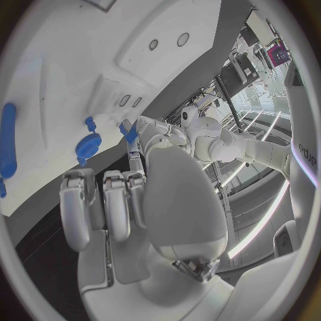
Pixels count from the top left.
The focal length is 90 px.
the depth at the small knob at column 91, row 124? About 11.2 centimetres
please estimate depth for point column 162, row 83 About 17.3 centimetres
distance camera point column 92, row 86 About 7.5 centimetres
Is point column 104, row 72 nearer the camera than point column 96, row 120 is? Yep
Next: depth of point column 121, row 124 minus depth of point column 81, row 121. About 10.9 centimetres
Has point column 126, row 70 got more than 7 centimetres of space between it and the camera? Yep
